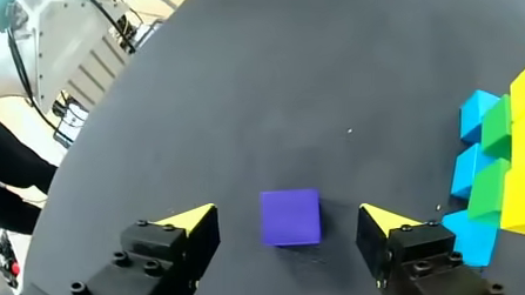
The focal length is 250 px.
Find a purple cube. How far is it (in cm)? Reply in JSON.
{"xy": [290, 213], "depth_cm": 12.1}
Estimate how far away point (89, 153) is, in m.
0.178
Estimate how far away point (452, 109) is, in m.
0.175
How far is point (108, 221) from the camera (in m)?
0.148
